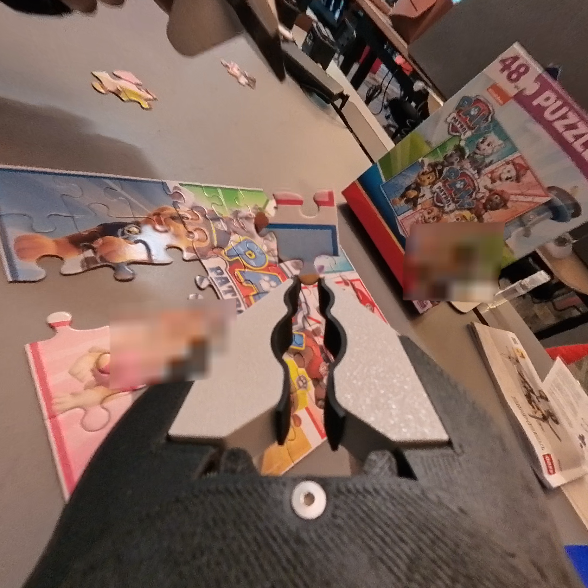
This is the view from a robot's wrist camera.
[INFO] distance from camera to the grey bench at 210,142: 30 centimeters
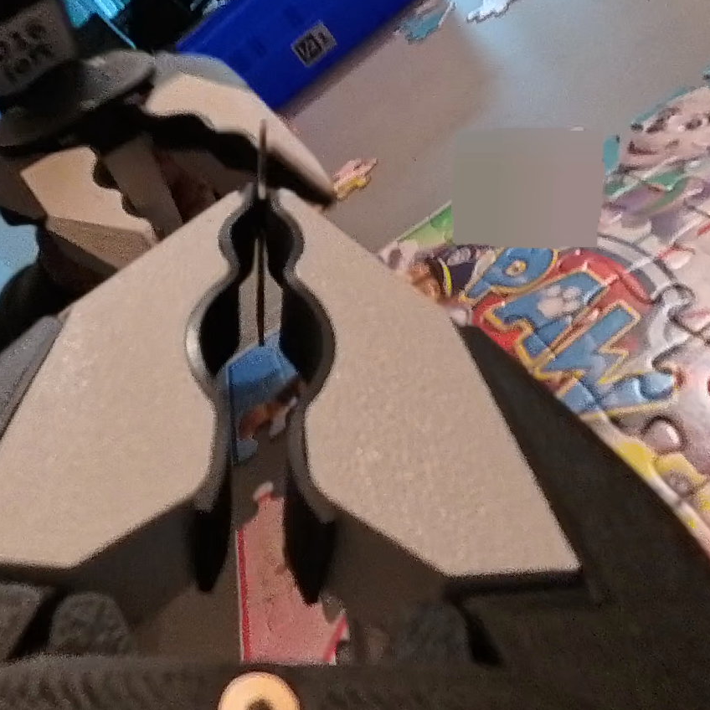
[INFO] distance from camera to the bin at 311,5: 63 centimeters
